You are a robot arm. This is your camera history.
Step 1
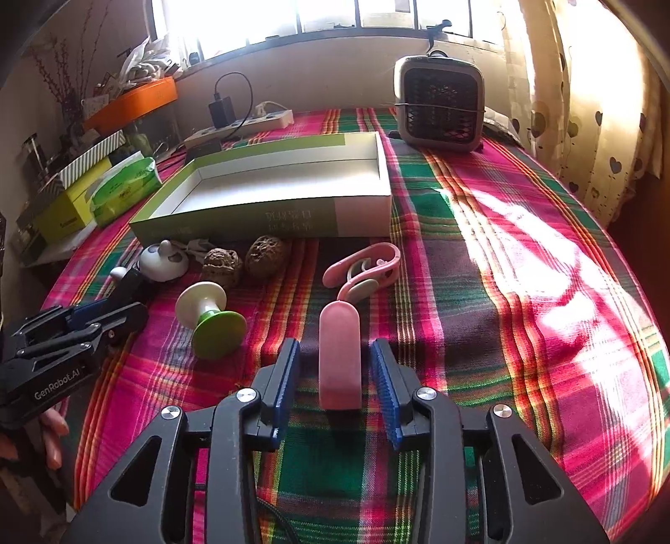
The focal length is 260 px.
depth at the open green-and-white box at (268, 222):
18.2 cm
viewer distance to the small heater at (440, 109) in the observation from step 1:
25.0 cm
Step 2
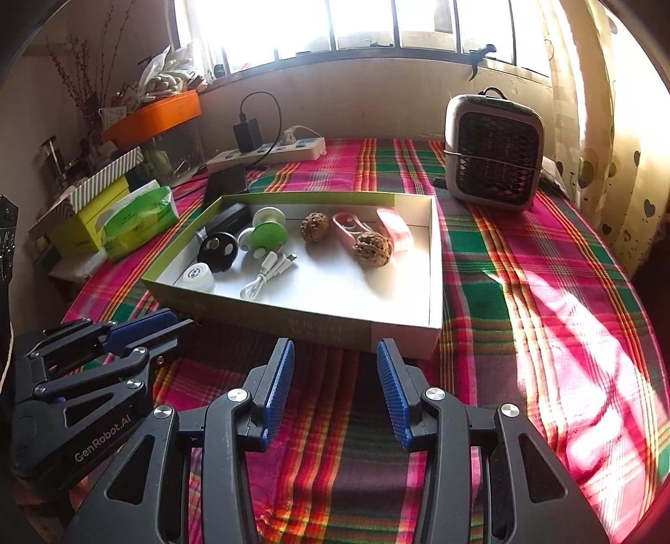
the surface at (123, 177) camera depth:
37.8 cm
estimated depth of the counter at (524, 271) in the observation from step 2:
18.7 cm
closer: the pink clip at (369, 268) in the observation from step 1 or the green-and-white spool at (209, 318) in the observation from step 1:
the green-and-white spool
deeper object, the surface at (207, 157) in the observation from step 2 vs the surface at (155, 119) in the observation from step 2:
the surface at (207, 157) in the observation from step 2
